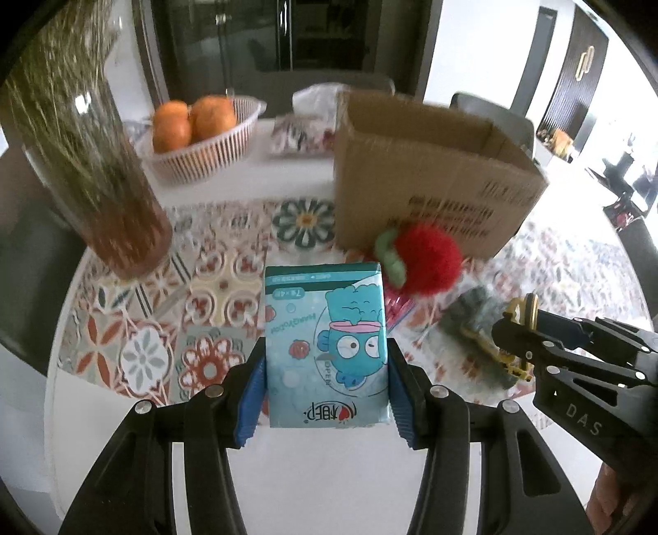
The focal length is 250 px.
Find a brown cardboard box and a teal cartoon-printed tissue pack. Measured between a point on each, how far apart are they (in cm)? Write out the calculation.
Brown cardboard box: pixel (410, 160), depth ≈ 18.6 cm
Teal cartoon-printed tissue pack: pixel (325, 324), depth ≈ 10.1 cm
Difference in the image plane ≈ 13.7 cm
Depth difference = 18.6 - 10.1 = 8.5 cm
Straight-line distance = √(difference in the image plane² + depth difference²) = √(13.7² + 8.5²) = 16.1 cm
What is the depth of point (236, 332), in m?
0.252
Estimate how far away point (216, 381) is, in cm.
22.3
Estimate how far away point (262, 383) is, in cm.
9.4
